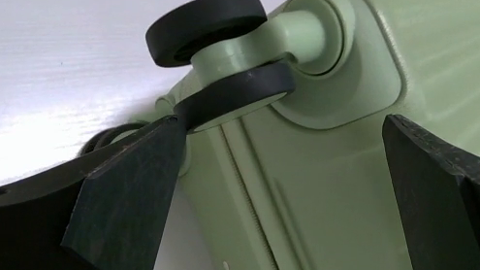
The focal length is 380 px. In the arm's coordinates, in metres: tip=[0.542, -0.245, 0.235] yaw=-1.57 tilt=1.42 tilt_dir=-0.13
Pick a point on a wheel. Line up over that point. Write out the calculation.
Wheel: pixel (213, 18)
Where the gripper would land: (115, 202)
Gap right in the image ≈ -0.035 m (measured parallel to the ground, though from here the point appears right of the landing spot)
Gap up in the image ≈ 0.033 m
Image right, in the arm's axes = (cos(yaw), sin(yaw)) = (cos(-1.57), sin(-1.57)) = (0.001, -1.000)
Image up, in the arm's axes = (-sin(yaw), cos(yaw)) = (1.000, 0.001)
Move = gap right × image right + gap up × image up = -0.035 × (0.001, -1.000) + 0.033 × (1.000, 0.001) = (0.033, 0.035) m
New position = tip + move = (0.542, -0.245) + (0.033, 0.035) = (0.575, -0.210) m
Distance to move = √(0.033² + 0.035²) = 0.048 m
Lined up before the move (within 0.02 m)? 0.048 ≥ 0.02, so no
